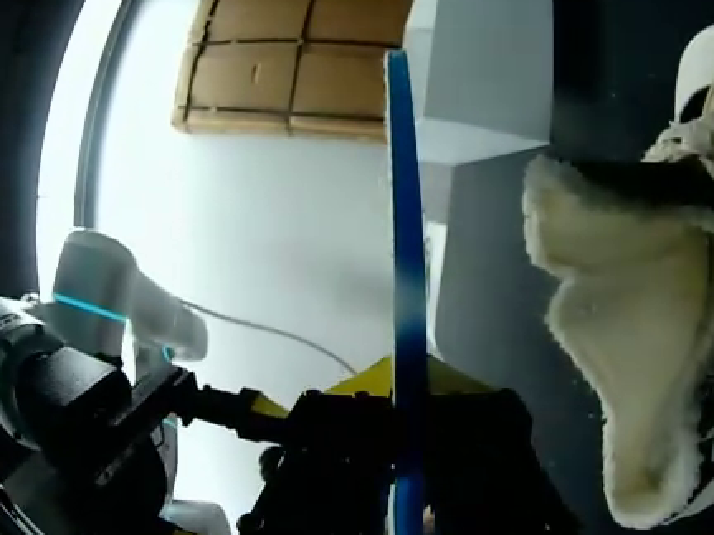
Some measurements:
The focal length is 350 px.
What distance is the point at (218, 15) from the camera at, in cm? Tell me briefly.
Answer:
The estimated depth of the point at (218, 15) from the camera is 127.0 centimeters.
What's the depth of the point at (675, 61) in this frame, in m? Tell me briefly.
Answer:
The camera is separated from the point at (675, 61) by 0.125 meters.
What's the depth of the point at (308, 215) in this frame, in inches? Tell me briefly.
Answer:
The depth of the point at (308, 215) is 59.6 inches.
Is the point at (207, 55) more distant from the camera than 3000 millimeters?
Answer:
no
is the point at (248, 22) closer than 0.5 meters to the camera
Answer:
no
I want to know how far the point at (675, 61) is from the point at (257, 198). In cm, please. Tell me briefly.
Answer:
Between the point at (675, 61) and the point at (257, 198), the distance is 153.8 centimeters.
